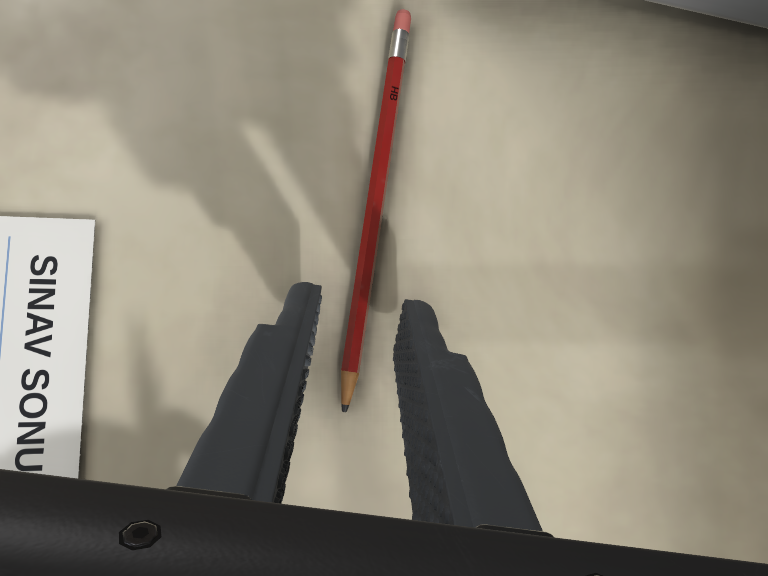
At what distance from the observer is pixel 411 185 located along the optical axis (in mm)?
239

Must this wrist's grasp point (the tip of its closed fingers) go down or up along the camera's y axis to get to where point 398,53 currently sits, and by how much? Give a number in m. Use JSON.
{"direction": "up", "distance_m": 0.114}

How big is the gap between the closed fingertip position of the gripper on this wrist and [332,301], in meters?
0.023

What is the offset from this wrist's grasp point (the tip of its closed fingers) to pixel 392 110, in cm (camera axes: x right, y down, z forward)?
(1.3, -8.8, 2.6)

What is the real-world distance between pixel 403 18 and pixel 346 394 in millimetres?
163

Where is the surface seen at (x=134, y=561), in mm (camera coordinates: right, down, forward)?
(-28, 31, 62)

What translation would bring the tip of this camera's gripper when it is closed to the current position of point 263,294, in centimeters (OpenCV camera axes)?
(-3.9, -1.0, 1.4)

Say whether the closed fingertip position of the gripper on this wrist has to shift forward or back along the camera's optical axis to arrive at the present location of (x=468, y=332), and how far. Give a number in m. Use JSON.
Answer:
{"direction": "forward", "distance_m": 0.027}

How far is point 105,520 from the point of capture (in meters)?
0.067

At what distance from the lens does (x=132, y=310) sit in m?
0.212

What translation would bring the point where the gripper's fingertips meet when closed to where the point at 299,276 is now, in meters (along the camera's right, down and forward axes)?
(-0.025, -0.017, 0.017)

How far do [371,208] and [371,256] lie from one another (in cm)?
2.0

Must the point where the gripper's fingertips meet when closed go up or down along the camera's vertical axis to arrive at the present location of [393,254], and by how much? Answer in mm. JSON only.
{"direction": "up", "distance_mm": 27}

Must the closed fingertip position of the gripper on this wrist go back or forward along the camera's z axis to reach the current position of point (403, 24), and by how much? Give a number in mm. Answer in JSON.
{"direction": "forward", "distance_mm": 32}

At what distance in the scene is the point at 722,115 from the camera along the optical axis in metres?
0.272

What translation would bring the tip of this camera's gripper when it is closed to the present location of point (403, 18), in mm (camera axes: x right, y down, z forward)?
(18, -130, 32)

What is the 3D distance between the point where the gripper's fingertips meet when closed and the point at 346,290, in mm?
24

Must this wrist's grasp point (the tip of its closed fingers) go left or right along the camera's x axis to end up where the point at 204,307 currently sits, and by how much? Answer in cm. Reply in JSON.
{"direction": "left", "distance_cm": 6.1}

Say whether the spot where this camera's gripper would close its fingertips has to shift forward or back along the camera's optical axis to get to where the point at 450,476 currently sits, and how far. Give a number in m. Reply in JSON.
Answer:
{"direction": "back", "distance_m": 0.101}
